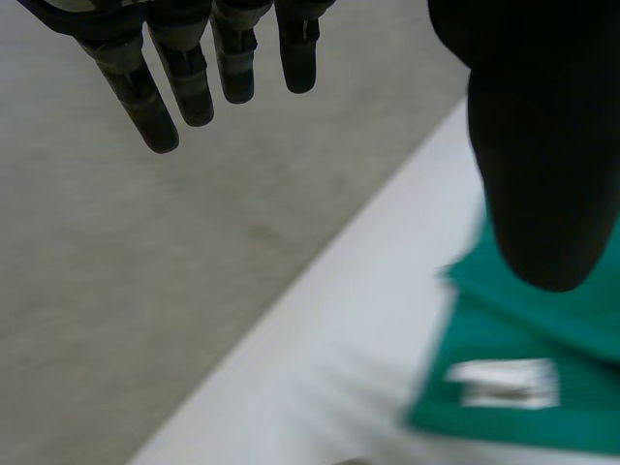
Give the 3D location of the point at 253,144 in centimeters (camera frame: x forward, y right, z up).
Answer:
(66.5, -10.1, 15.9)

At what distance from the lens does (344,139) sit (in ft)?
2.451

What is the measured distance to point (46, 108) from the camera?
534mm

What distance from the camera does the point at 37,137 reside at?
20.74 inches

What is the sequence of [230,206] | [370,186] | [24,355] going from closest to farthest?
1. [24,355]
2. [230,206]
3. [370,186]

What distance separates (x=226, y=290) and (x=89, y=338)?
0.672ft

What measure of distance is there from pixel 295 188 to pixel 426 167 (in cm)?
24.6

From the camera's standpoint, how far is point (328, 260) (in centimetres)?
66.1

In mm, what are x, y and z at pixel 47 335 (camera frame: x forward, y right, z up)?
(516, -360, -137)

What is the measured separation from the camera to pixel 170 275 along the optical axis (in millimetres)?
590

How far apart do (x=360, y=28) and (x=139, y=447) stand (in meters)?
0.853

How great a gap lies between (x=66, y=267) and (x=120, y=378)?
177 millimetres

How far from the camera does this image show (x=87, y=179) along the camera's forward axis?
55.1 centimetres

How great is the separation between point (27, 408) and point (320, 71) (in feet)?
2.346

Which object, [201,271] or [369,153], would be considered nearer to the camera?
[201,271]

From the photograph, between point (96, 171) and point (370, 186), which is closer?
point (96, 171)

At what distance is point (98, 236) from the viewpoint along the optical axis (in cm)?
55.1

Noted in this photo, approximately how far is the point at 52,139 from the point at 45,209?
0.100m

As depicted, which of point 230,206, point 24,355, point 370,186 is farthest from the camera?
point 370,186

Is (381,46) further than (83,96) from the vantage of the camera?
Yes

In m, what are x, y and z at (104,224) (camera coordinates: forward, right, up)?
(0.556, -0.304, 0.017)

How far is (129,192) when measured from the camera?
22.57 inches

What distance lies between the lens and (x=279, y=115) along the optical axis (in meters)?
0.690
